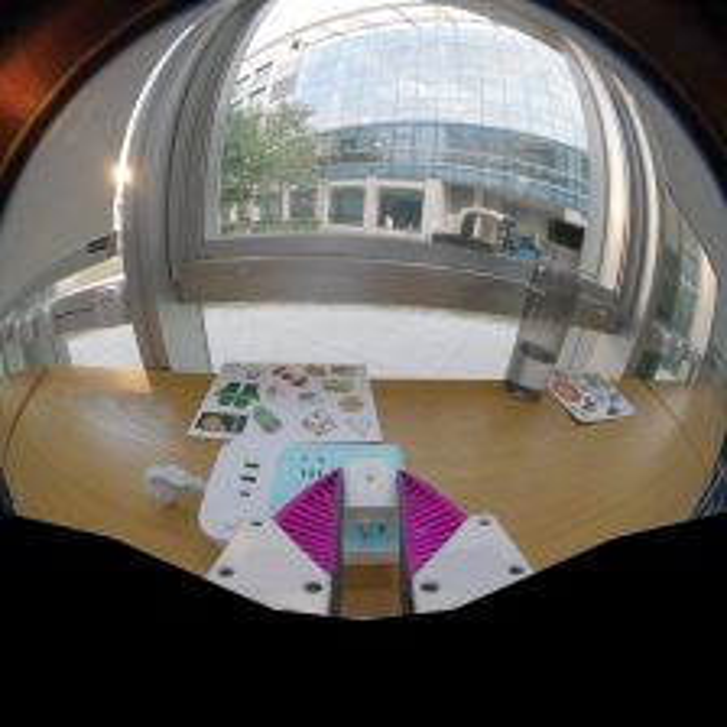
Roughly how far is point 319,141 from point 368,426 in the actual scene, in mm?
412 millimeters
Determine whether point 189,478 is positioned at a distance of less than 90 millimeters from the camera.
no
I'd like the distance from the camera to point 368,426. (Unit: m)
0.300 meters
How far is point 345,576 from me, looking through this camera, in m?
0.157 meters
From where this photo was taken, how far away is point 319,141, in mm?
328 millimeters
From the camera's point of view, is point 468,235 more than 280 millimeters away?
yes
